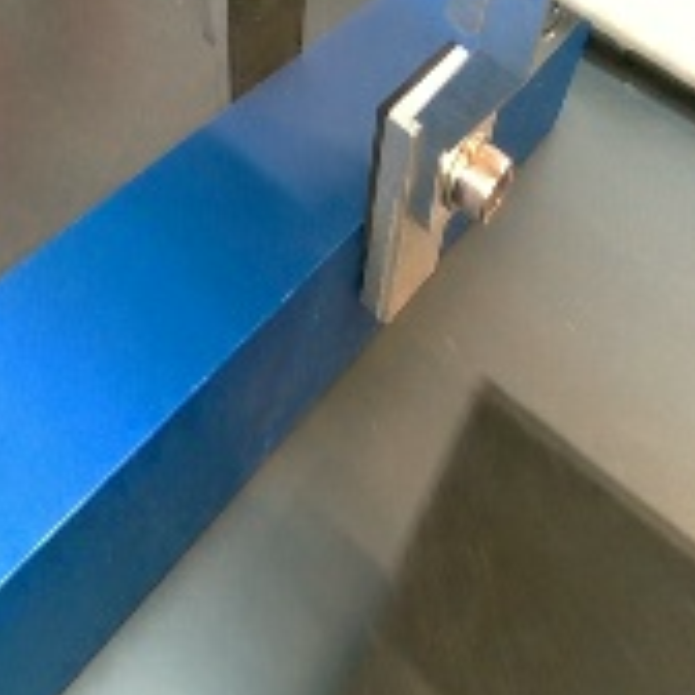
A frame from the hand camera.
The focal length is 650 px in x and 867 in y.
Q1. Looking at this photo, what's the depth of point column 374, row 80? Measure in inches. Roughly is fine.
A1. 7

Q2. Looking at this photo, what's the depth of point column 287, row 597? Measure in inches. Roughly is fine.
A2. 5

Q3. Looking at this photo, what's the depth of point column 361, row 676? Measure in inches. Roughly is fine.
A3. 5

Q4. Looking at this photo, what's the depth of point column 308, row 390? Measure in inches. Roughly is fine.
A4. 6

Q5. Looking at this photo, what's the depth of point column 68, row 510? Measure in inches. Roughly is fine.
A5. 4

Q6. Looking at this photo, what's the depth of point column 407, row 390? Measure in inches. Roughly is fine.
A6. 6

